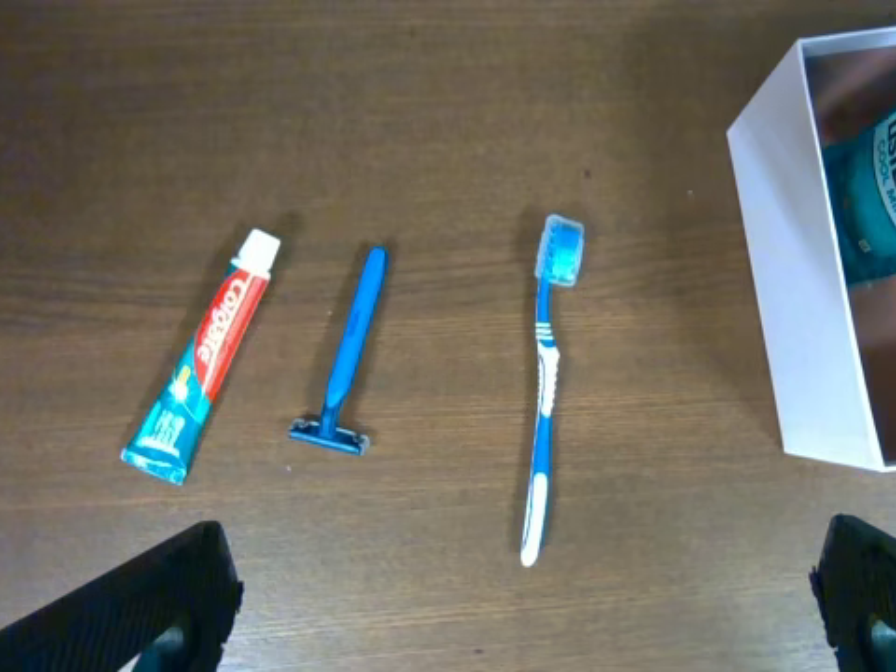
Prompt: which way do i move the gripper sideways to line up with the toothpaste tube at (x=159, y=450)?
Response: left

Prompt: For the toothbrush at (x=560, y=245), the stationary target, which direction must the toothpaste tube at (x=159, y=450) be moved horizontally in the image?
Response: right

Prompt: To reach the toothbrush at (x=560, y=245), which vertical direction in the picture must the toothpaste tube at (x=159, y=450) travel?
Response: up

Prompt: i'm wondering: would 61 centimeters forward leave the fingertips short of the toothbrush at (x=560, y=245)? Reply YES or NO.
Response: NO

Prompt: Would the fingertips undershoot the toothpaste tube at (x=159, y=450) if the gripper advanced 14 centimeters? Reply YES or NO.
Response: YES

